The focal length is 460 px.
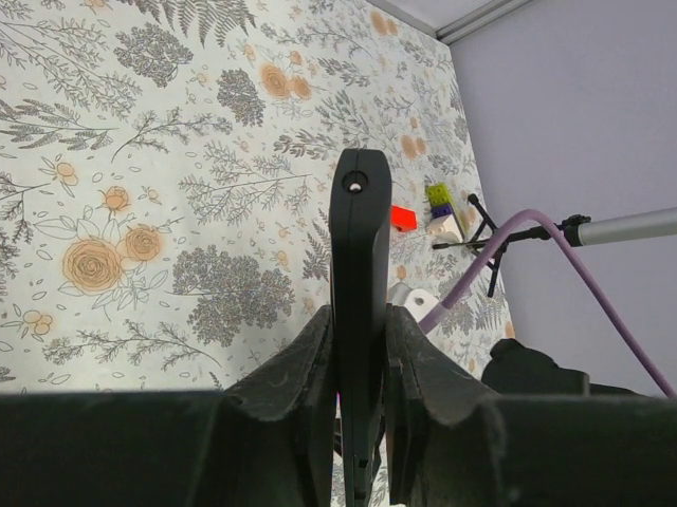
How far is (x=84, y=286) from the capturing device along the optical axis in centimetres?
33.5

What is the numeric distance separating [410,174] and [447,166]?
129mm

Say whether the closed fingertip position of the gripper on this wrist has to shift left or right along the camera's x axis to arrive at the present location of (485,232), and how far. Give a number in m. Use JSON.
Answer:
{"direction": "right", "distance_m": 0.259}

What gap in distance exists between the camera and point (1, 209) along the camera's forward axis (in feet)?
1.01

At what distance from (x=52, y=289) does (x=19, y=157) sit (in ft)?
0.30

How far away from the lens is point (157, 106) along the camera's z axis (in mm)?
405

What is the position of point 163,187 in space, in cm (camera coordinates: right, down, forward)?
(-14.6, -5.6, 39.4)

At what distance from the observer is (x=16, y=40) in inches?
13.23

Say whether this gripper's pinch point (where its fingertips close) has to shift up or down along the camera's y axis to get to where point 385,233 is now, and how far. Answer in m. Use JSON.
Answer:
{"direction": "up", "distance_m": 0.025}

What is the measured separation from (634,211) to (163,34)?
0.74m

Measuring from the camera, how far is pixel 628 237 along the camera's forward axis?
1.825ft

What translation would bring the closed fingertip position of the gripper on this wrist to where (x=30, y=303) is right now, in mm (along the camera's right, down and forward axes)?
(-210, 13, 161)

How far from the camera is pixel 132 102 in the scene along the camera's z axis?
38.9cm

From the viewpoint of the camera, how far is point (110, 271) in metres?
0.35

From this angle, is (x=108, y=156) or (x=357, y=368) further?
(x=108, y=156)

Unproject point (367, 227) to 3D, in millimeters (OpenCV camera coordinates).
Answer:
(6, -5, 95)

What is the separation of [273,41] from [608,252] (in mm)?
646

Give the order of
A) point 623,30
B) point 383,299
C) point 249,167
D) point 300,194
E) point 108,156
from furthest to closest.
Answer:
point 623,30 → point 300,194 → point 249,167 → point 108,156 → point 383,299

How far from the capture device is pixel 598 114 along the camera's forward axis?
2.477 feet

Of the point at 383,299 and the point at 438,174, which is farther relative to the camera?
the point at 438,174

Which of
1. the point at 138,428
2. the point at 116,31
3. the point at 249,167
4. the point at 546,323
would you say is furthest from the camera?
the point at 546,323

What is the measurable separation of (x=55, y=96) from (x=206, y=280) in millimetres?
176

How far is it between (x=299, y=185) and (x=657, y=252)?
614 millimetres

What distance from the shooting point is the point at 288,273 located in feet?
1.56

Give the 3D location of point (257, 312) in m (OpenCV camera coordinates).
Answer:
(-0.076, 0.056, 0.438)

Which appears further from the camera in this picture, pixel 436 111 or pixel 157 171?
pixel 436 111

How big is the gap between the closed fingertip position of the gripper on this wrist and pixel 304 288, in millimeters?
342
